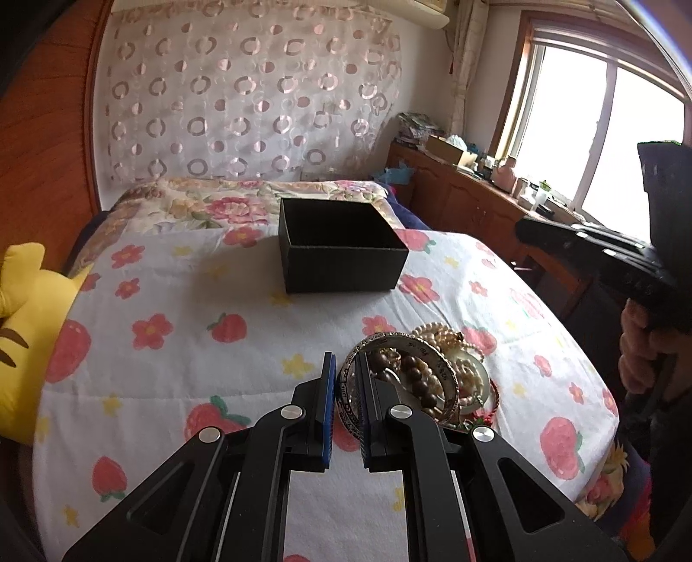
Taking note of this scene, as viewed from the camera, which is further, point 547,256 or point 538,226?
point 547,256

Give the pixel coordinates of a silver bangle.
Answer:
(402,381)

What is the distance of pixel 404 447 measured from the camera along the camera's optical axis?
0.223 ft

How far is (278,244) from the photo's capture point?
34.0cm

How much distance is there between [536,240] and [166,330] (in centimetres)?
30.5

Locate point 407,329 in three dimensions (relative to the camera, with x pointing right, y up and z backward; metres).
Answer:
(0.064, -0.036, -0.269)

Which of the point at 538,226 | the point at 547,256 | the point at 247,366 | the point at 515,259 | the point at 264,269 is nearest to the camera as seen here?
the point at 538,226

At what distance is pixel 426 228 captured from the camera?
3.884 ft

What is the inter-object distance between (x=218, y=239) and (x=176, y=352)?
0.185m

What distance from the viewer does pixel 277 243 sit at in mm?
344

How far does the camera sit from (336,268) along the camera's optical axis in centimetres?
26.7

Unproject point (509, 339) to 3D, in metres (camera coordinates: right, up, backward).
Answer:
(0.208, -0.057, -0.288)

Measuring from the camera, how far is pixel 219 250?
1.012 ft

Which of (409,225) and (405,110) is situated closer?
(409,225)

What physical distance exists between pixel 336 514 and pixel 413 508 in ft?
0.405

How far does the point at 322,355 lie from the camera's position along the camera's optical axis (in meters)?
0.225

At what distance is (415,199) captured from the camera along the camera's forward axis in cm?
191.3

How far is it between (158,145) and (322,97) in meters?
1.272
